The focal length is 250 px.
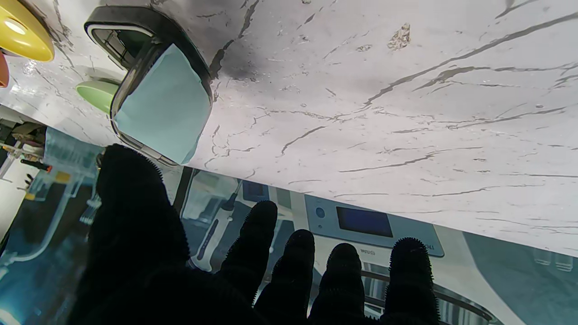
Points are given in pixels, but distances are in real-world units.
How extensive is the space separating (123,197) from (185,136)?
0.112m

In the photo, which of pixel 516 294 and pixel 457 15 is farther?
pixel 516 294

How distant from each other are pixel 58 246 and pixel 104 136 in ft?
1.744

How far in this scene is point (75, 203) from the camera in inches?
35.92

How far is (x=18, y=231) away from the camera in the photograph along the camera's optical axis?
2.824ft

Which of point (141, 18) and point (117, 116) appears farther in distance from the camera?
point (141, 18)

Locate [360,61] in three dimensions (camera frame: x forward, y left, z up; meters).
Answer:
(0.141, -0.046, 0.063)

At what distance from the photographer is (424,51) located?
12.3cm

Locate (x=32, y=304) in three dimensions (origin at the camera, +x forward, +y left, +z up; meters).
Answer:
(0.764, 0.785, -0.427)

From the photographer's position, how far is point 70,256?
81.3cm

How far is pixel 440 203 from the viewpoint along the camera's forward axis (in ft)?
1.033

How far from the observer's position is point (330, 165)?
1.023ft

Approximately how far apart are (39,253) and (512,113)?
1233mm

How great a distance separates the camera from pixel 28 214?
0.862m

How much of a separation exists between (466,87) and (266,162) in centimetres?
28.0

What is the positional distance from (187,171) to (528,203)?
841mm

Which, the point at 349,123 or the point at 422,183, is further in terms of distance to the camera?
the point at 422,183

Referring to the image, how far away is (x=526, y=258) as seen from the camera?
522 mm

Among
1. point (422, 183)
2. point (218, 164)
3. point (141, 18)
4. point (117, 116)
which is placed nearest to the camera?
point (117, 116)

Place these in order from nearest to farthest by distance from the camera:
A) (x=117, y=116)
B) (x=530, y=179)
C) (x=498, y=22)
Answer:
(x=498, y=22) < (x=117, y=116) < (x=530, y=179)

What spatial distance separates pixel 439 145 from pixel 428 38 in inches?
4.21

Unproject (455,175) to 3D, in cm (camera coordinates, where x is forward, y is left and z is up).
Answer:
(23.5, -16.8, -0.5)

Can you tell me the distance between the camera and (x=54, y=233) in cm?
86.5
